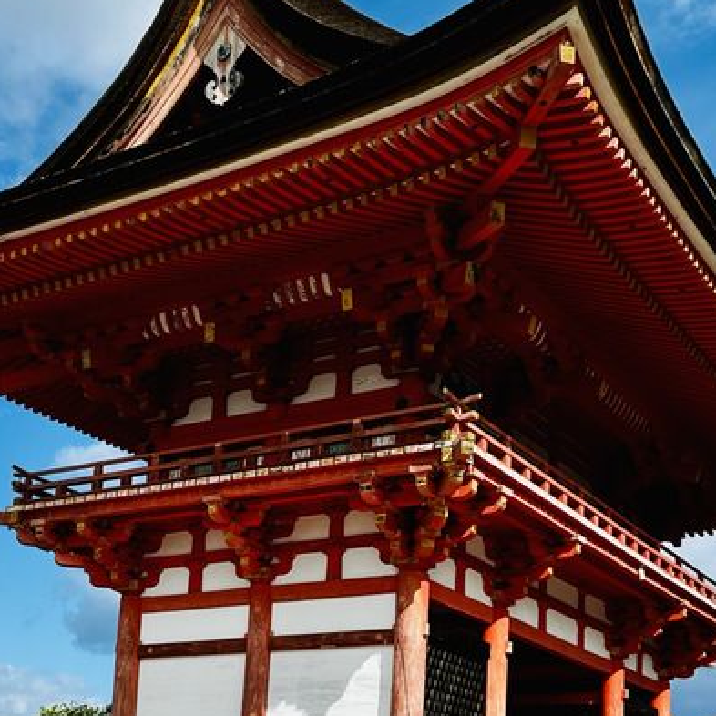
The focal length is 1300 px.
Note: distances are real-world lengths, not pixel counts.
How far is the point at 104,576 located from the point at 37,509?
4.61 ft

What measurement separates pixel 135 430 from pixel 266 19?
22.7 feet

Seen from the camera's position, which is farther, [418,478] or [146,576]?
[146,576]

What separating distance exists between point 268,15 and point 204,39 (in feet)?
4.56

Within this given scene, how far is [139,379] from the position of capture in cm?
1904

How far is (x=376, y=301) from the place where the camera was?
16.1 meters

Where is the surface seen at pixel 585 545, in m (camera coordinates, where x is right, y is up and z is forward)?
(2.99, -2.46, 16.96)

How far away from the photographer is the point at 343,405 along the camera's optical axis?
56.7 feet

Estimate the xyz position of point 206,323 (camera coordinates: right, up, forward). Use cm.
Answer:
(-202, 46, 1743)

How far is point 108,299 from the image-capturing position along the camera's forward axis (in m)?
18.0

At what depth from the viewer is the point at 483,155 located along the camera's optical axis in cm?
1362

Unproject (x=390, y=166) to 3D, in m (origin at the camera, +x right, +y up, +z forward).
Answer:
(0.35, 2.07, 14.29)

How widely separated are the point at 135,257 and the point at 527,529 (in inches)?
238

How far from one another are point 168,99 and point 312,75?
279 cm

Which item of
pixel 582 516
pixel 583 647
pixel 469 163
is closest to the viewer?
pixel 469 163

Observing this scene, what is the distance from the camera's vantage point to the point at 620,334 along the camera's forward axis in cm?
1777

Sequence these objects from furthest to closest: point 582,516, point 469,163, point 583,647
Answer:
point 583,647 → point 582,516 → point 469,163

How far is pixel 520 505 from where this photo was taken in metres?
15.5

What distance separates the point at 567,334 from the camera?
17.5 metres

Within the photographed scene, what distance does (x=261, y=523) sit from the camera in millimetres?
16540

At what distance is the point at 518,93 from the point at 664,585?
917 cm

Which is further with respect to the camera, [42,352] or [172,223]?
[42,352]

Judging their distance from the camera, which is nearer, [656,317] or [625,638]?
[656,317]
